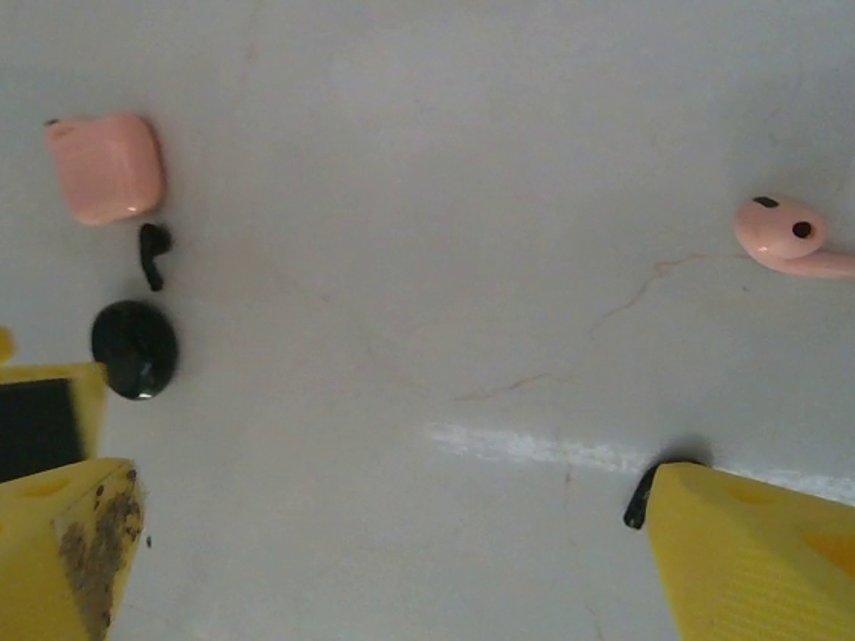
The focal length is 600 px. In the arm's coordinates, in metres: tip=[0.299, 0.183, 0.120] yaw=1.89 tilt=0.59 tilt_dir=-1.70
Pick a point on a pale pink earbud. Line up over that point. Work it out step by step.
Pale pink earbud: pixel (780, 232)
Going straight down, the gripper lands at: (575, 319)
Error right in the image ≈ 0.049 m
Error up in the image ≈ 0.033 m
Image right, in the arm's axes = (cos(yaw), sin(yaw)) = (cos(1.89), sin(1.89)) = (-0.314, 0.949)
Image up, in the arm's axes = (-sin(yaw), cos(yaw)) = (-0.949, -0.314)
Move = error right × image right + error up × image up = 0.049 × (-0.314, 0.949) + 0.033 × (-0.949, -0.314) = (-0.047, 0.036) m
New position = tip + move = (0.299, 0.183) + (-0.047, 0.036) = (0.252, 0.219) m
Length of the move = √((-0.047)² + 0.036²) = 0.059 m
Lined up before the move (within 0.02 m)? 0.059 ≥ 0.02, so no
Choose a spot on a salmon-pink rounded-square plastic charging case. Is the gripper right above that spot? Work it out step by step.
Salmon-pink rounded-square plastic charging case: pixel (109, 167)
Going straight down, the gripper lands at: (575, 319)
Error right in the image ≈ -0.194 m
Error up in the image ≈ 0.042 m
Image right, in the arm's axes = (cos(yaw), sin(yaw)) = (cos(1.89), sin(1.89)) = (-0.314, 0.949)
Image up, in the arm's axes = (-sin(yaw), cos(yaw)) = (-0.949, -0.314)
Move = error right × image right + error up × image up = -0.194 × (-0.314, 0.949) + 0.042 × (-0.949, -0.314) = (0.021, -0.197) m
New position = tip + move = (0.299, 0.183) + (0.021, -0.197) = (0.320, -0.014) m
Length of the move = √(0.021² + (-0.197)²) = 0.198 m
Lined up (within 0.02 m)? 0.198 ≥ 0.02, so no
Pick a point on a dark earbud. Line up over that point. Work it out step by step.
Dark earbud: pixel (153, 237)
Going straight down, the gripper lands at: (575, 319)
Error right in the image ≈ -0.184 m
Error up in the image ≈ 0.010 m
Image right, in the arm's axes = (cos(yaw), sin(yaw)) = (cos(1.89), sin(1.89)) = (-0.314, 0.949)
Image up, in the arm's axes = (-sin(yaw), cos(yaw)) = (-0.949, -0.314)
Move = error right × image right + error up × image up = -0.184 × (-0.314, 0.949) + 0.010 × (-0.949, -0.314) = (0.048, -0.178) m
New position = tip + move = (0.299, 0.183) + (0.048, -0.178) = (0.347, 0.005) m
Length of the move = √(0.048² + (-0.178)²) = 0.184 m
Lined up before the move (within 0.02 m)? 0.184 ≥ 0.02, so no
